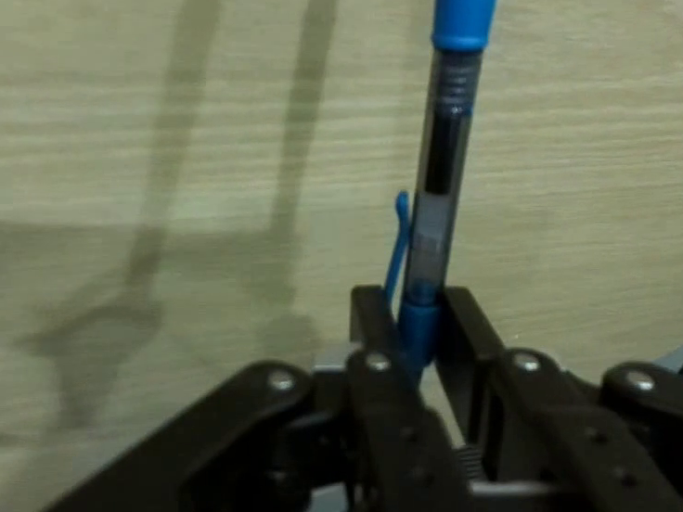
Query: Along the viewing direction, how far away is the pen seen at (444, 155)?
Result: 14.8 cm
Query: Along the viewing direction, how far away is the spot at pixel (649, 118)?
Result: 32.4 cm
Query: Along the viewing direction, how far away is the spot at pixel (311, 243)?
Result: 29.6 cm
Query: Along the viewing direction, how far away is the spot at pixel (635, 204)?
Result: 38.3 cm
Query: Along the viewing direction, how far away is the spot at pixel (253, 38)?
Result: 20.5 cm
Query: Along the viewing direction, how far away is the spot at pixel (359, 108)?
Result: 24.5 cm
